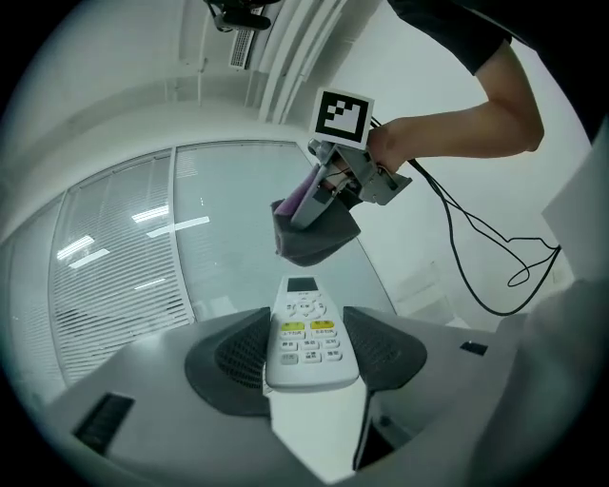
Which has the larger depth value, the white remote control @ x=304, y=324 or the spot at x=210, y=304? The spot at x=210, y=304.
